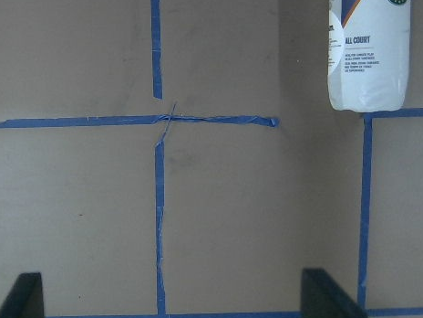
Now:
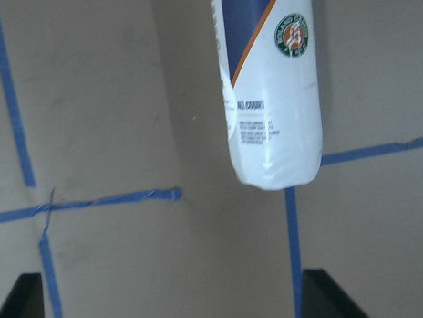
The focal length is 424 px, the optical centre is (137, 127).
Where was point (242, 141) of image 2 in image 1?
[346, 70]
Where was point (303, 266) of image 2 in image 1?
[371, 203]
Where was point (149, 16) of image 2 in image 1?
out of view
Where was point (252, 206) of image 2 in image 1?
[336, 142]
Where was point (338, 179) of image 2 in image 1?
[410, 130]
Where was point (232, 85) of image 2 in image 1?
[343, 25]
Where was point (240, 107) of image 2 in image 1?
[347, 42]
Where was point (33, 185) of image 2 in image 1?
[160, 97]
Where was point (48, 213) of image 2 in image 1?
[168, 122]
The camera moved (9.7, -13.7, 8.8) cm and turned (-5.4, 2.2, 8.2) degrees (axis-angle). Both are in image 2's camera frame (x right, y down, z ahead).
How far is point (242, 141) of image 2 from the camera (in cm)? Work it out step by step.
In image 1: (346, 70)
Lens distortion: small
Corrected for the turn = (346, 70) rotated by (5.4, -2.2, -8.2) degrees = (317, 2)
Shift in y = 2 − 141 = -139 px
Pixels from centre = 2 − 127 = -125 px
Depth = (focal length × move down − pixels from centre × move ahead) / shift = (424 × (-13.7) − (-125) × 8.8) / (-139) = (-5808.8 − (-1100)) / (-139) = -4708.8 / (-139) = 33.9 cm
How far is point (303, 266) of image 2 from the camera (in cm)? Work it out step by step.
In image 1: (371, 203)
Lens distortion: small
Corrected for the turn = (371, 203) rotated by (5.4, -2.2, -8.2) degrees = (354, 129)
Shift in y = 129 − 266 = -137 px
Pixels from centre = 129 − 127 = 2 px
Depth = (focal length × move down − pixels from centre × move ahead) / shift = (424 × (-13.7) − 2 × 8.8) / (-137) = (-5808.8 − 17.6) / (-137) = -5826.4 / (-137) = 42.5 cm
